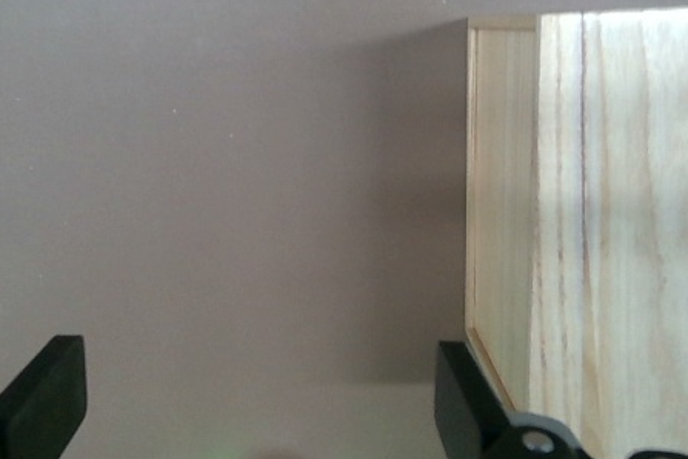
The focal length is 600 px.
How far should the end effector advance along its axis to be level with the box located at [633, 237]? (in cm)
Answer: About 25.8 centimeters.
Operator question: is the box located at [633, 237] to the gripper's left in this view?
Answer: No.
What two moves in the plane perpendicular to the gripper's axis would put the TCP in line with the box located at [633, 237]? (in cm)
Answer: Right by 24.9 centimeters; down by 2.3 centimeters.
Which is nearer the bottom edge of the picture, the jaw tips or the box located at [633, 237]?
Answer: The jaw tips.
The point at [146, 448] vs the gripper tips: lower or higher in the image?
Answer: Lower.
